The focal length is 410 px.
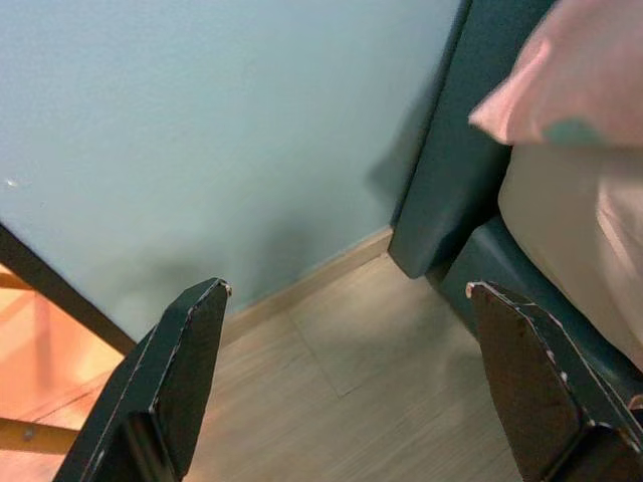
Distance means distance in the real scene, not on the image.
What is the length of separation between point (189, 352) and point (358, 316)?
0.696 metres

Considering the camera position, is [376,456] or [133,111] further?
[376,456]

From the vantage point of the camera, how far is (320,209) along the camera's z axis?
57.0cm

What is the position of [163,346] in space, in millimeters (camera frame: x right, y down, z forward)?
(-30, 19, 76)

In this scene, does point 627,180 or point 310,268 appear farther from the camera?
point 310,268

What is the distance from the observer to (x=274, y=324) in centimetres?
74.2

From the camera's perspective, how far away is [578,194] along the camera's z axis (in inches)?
15.10

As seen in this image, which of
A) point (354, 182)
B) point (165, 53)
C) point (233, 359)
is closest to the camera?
point (165, 53)

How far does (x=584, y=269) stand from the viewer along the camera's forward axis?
411 mm

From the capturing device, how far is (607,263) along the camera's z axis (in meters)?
0.384

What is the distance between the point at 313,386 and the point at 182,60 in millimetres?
548

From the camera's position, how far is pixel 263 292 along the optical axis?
0.672m

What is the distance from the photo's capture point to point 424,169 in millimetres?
575

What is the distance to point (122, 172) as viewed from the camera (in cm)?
33.7

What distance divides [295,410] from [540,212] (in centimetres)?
47.0

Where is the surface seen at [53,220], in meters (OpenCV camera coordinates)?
(-0.224, -0.017, 0.337)

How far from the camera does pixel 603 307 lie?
1.350 feet

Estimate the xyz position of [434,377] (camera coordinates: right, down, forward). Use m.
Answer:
(0.185, 0.231, 0.698)

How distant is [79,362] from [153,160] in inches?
20.03

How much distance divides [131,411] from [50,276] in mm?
392

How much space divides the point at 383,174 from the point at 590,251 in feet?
0.933

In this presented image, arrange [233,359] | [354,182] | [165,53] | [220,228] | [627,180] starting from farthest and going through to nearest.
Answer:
[233,359] > [354,182] > [220,228] > [627,180] > [165,53]

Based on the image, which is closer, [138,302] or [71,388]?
[138,302]
